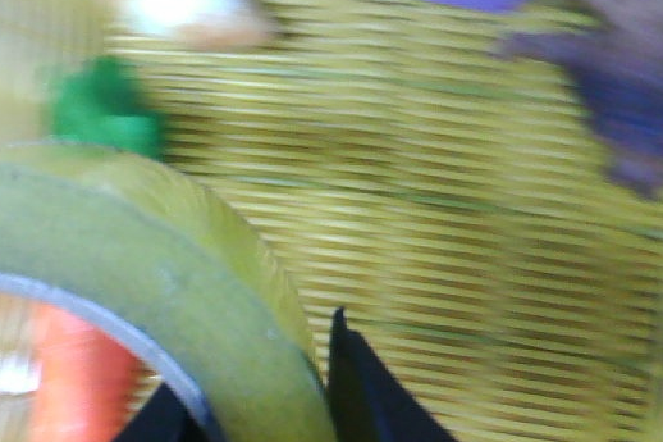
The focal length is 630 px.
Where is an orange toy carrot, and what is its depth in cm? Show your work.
Location: (90, 374)
Edges: (34, 402), (126, 406)
Apparent size = √((126 − 34)² + (406 − 402)²) = 92 px
Physical size ≈ 3.2 cm
Distance from the camera = focal length × physical size / apparent size = 630 × 3.2 / 92 = 21.9 cm
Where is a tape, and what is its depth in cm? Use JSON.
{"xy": [95, 232], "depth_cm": 8.2}
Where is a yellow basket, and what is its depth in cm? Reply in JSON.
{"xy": [419, 174], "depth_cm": 24.2}
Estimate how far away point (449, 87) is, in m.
0.242
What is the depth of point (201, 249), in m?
0.085
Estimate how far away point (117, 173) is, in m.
0.091
